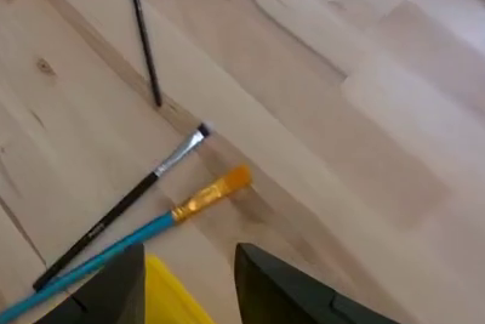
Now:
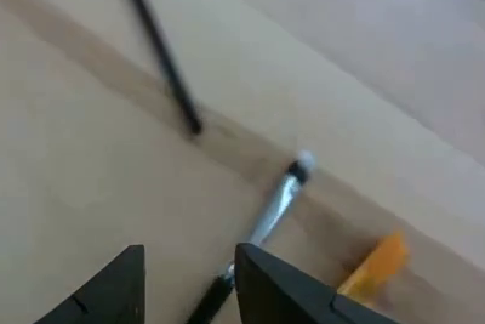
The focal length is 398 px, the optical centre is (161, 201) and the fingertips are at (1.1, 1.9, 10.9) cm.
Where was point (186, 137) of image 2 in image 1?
[153, 108]
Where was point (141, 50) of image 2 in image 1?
[141, 62]
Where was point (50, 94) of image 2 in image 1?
[91, 77]
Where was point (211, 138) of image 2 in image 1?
[165, 110]
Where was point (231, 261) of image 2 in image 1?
[159, 167]
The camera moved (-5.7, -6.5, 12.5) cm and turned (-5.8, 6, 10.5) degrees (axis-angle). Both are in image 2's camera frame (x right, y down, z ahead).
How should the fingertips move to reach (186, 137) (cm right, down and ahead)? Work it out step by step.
In image 1: (153, 108)
Lens distortion: small
Without the rotation = (153, 108) rotated by (5.8, -6, -10.5) degrees = (89, 70)
Shift in x = 89 - 186 = -97 px
Pixels from centre = 89 - 161 = -72 px
Depth = (focal length * move right - pixels from centre * move ahead) / shift = (398 * (-5.7) - (-72) * 12.5) / (-97) = (-2268.6 - (-900)) / (-97) = -1368.6 / (-97) = 14.1 cm
Right of the camera = (x - centre x) * depth / focal length = (186 - 161) * 14.1 / 398 = 0.9 cm
Down from the camera = (y - centre y) * depth / focal length = (137 - 201) * 14.1 / 398 = -2.3 cm
Offset = (right, down, depth) - fingertips = (0.9, -2.3, 14.1) - (1.1, 1.9, 10.9) = (-0.2, -4.2, 3.2) cm
Between the fingers? no
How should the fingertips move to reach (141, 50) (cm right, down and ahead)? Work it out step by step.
In image 1: (141, 62)
Lens distortion: small
Without the rotation = (141, 62) rotated by (5.8, -6, -10.5) degrees = (67, 23)
Shift in x = 67 - 141 = -74 px
Pixels from centre = 67 - 161 = -94 px
Depth = (focal length * move right - pixels from centre * move ahead) / shift = (398 * (-5.7) - (-94) * 12.5) / (-74) = (-2268.6 - (-1175)) / (-74) = -1093.6 / (-74) = 14.8 cm
Right of the camera = (x - centre x) * depth / focal length = (141 - 161) * 14.8 / 398 = -0.7 cm
Down from the camera = (y - centre y) * depth / focal length = (50 - 201) * 14.8 / 398 = -5.6 cm
Offset = (right, down, depth) - fingertips = (-0.7, -5.6, 14.8) - (1.1, 1.9, 10.9) = (-1.8, -7.5, 3.9) cm
Between the fingers? no
